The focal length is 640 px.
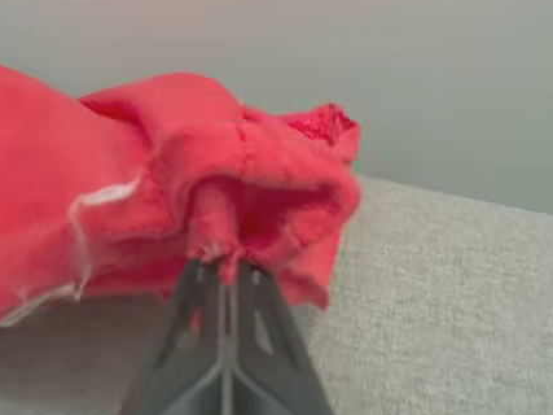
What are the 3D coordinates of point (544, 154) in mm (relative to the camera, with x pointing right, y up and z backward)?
(165, 33, -418)

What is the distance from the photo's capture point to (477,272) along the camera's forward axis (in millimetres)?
218

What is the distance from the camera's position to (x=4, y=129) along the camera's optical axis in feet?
0.614

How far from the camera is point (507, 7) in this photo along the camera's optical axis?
14.43 inches

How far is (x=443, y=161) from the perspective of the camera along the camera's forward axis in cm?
44.1

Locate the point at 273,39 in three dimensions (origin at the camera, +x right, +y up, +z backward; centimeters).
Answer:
(-0.3, 10.9, -41.9)

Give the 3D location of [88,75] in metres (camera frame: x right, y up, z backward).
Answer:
(-0.146, 0.102, -0.481)

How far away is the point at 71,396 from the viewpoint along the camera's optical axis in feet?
0.512

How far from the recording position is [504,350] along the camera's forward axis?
0.192 meters

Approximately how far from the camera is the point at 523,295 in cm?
21.4

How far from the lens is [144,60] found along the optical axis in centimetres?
45.6

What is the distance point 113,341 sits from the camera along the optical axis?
0.170 meters
